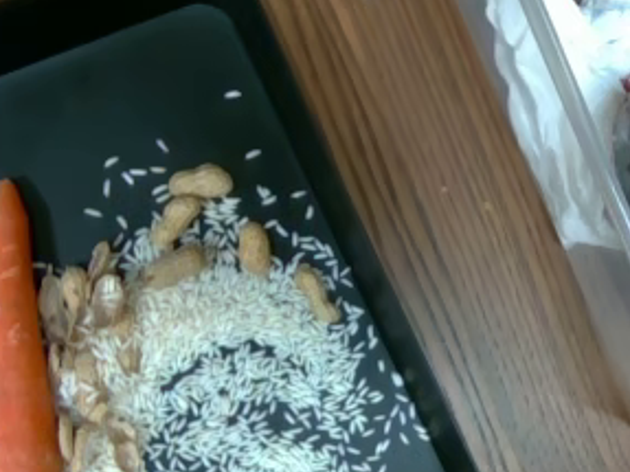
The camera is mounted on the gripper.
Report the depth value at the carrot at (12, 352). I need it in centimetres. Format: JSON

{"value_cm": 29.8}

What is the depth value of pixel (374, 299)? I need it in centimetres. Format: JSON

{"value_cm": 32.2}

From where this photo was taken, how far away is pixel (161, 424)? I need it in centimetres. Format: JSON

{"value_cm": 31.8}

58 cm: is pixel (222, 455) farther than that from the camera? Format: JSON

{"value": false}

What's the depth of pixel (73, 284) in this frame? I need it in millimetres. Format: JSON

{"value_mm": 312}

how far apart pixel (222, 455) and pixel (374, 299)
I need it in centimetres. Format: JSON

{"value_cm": 9.5}

